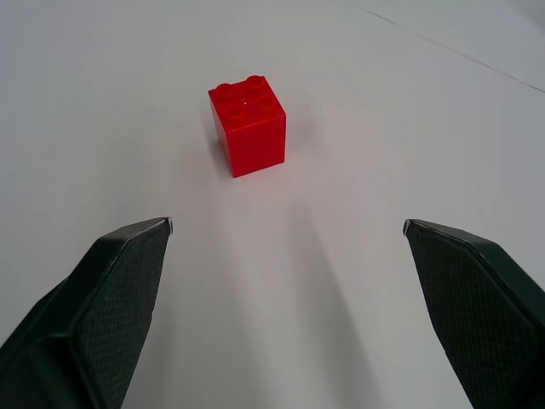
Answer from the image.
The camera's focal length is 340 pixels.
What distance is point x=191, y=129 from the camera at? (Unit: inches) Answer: Maybe 8.1 in.
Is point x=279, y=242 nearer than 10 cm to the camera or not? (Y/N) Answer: N
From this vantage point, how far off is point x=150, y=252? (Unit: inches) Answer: Roughly 3.3 in from the viewpoint.
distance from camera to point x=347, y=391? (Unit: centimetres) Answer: 12.9 cm from the camera.
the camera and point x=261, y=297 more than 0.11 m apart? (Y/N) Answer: Y
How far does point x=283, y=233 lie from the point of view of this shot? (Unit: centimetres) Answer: Point x=283, y=233 sits about 16.8 cm away.
